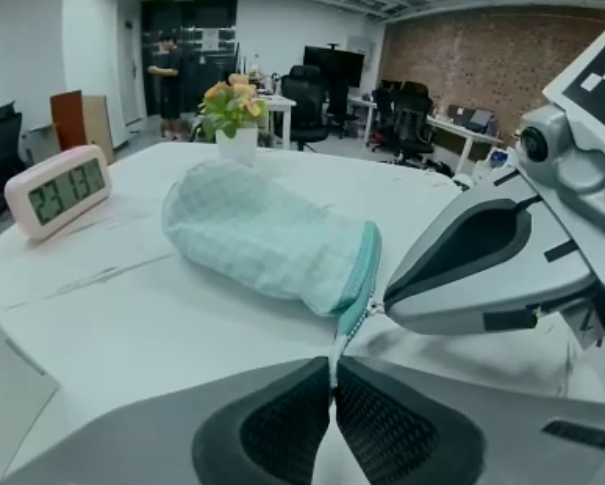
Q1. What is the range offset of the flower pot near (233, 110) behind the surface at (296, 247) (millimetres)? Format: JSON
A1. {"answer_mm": 149}

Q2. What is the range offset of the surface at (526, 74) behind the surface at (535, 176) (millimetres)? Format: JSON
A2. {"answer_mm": 1387}

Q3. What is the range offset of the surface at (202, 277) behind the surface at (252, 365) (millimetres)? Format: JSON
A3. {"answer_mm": 55}

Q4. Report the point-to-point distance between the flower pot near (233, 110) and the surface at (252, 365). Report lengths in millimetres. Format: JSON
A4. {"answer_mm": 340}

